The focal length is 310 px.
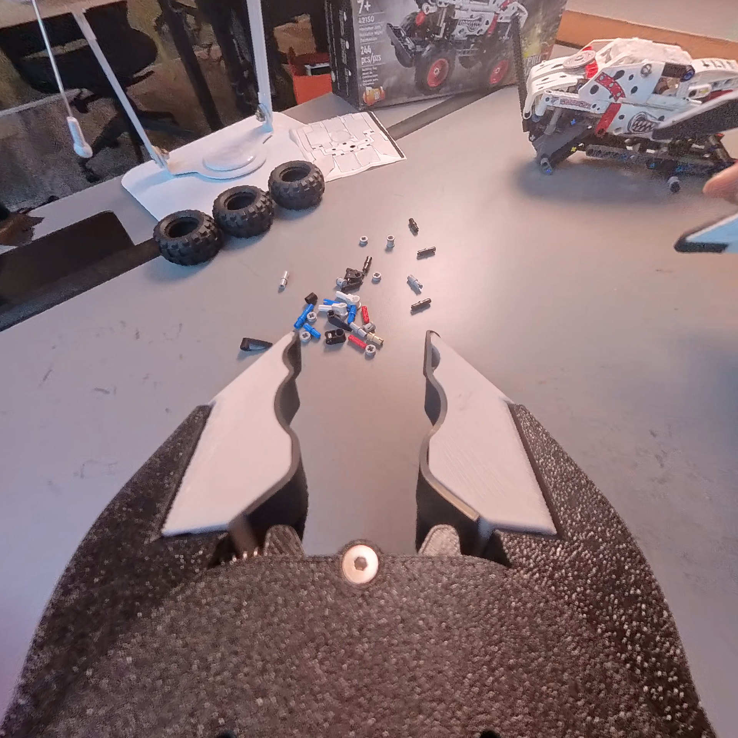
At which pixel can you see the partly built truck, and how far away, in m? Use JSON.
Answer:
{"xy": [623, 108], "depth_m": 0.261}

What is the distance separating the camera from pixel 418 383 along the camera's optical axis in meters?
0.212

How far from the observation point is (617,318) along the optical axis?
22.7cm

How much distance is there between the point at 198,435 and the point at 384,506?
0.122 metres

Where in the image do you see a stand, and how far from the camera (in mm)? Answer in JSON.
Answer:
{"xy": [207, 167], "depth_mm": 353}

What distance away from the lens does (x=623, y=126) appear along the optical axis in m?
0.272

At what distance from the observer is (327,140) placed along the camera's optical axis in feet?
1.236

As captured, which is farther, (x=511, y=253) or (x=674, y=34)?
(x=674, y=34)

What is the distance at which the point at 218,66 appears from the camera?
2316 millimetres

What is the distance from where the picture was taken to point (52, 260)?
0.985 feet

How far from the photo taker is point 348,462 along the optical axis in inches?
7.39

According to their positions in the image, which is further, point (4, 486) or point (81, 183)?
point (81, 183)

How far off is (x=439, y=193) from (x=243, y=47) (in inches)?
86.16

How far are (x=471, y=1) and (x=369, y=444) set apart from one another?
0.505 metres

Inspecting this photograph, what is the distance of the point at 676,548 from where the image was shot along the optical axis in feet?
0.509

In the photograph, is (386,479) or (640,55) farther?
(640,55)

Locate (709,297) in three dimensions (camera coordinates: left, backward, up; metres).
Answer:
(-0.254, -0.231, 0.053)

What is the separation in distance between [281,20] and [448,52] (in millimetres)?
2004

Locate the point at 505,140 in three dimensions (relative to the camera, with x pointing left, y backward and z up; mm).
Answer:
(-159, -361, 266)
